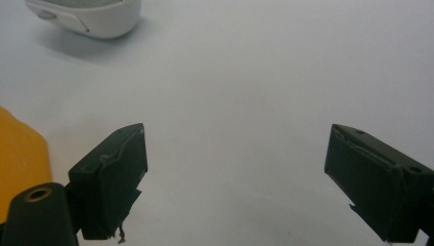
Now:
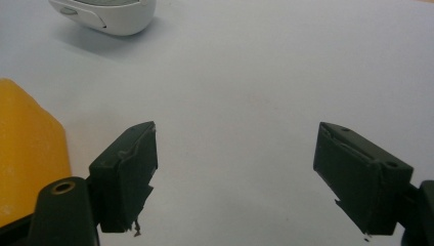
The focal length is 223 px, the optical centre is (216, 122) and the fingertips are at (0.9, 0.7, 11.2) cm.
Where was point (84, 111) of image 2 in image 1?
[67, 120]
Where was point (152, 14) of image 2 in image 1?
[137, 15]
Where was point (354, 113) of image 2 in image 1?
[357, 112]
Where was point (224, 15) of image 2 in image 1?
[215, 14]
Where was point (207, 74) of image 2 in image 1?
[199, 76]
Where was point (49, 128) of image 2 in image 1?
[26, 142]
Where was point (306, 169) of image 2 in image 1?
[312, 172]
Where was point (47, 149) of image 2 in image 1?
[23, 165]
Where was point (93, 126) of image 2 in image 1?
[77, 136]
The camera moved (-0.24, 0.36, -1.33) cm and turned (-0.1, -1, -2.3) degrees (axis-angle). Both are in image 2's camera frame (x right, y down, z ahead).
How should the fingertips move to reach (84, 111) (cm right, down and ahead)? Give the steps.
Match in image 1: (67, 120)
Lens distortion: small
Without the rotation = (67, 120) rotated by (0.1, 1, 2.3) degrees = (73, 114)
Parallax in x = 73 - 84 = -11 px
Pixels from centre = 73 - 216 = -143 px
Depth = (focal length · move right - pixels from centre · move ahead) / parallax = (223 · (-0.24) - (-143) · (-1.33)) / (-11) = (-53.52 - 190.19) / (-11) = -243.71 / (-11) = 22.2 cm
Right of the camera ≈ -13.3 cm
Down from the camera ≈ -1.2 cm
From the fingertips = (right, down, depth) - fingertips = (-13.3, -1.2, 22.2) - (0.9, 0.7, 11.2) = (-14.2, -1.9, 11.0) cm
Is that point where the fingertips would close? no
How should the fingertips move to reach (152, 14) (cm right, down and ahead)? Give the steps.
Match in image 1: (137, 15)
Lens distortion: small
Without the rotation = (137, 15) rotated by (0.1, 1, 2.3) degrees = (146, 12)
Parallax in x = 146 - 152 = -6 px, too small to triangulate
Depth by eye ≈ 26.8 cm
Right of the camera = (x - centre x) · depth / focal length = (152 - 216) · 26.8 / 223 = -7.7 cm
Down from the camera = (y - centre y) · depth / focal length = (14 - 122) · 26.8 / 223 = -13.0 cm
From the fingertips = (right, down, depth) - fingertips = (-7.7, -13.0, 26.8) - (0.9, 0.7, 11.2) = (-8.6, -13.7, 15.6) cm
Is that point where the fingertips would close? no
